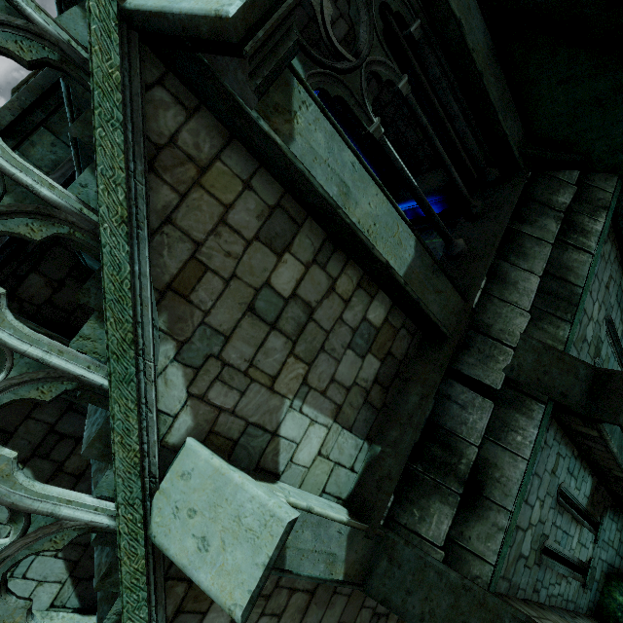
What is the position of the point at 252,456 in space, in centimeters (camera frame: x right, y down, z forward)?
(-59, 145, 313)

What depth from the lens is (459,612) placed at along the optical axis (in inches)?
135

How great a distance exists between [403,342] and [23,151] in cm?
528

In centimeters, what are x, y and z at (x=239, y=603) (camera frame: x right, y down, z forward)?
(-51, 206, 221)

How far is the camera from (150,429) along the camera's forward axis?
8.36 feet

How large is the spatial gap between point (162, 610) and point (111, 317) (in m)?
2.60

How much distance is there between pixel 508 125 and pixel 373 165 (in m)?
2.84

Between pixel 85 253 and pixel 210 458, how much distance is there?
74.8 inches

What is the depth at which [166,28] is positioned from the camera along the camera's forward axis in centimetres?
207

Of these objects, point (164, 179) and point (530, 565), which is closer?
point (164, 179)

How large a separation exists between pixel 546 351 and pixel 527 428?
1101 mm

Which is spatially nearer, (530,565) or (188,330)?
(188,330)

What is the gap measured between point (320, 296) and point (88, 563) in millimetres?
5212

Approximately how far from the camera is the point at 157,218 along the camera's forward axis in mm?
2518

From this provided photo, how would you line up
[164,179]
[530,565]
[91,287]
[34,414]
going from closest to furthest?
[91,287], [164,179], [34,414], [530,565]

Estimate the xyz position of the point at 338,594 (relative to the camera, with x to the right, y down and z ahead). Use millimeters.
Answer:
(337, 3562, 3924)

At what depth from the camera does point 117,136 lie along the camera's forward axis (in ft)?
7.09

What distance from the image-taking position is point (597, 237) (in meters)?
4.86

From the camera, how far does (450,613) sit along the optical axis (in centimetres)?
343

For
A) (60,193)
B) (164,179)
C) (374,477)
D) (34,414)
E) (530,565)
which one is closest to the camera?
(60,193)

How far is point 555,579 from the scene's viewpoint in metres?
5.43

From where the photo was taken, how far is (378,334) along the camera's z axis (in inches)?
158
